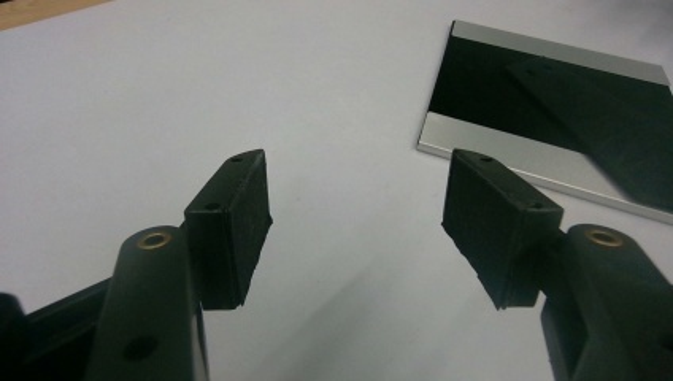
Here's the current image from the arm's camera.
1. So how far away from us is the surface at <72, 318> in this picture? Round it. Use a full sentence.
Relative to the camera, the surface at <72, 318> sits at a depth of 6 centimeters.
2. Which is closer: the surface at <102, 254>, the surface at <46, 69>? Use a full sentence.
Looking at the surface at <102, 254> and the surface at <46, 69>, what sits nearer the lens is the surface at <102, 254>.
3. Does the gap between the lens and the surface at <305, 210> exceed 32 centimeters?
No.
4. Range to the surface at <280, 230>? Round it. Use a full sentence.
The surface at <280, 230> appears at a camera distance of 16 centimeters.
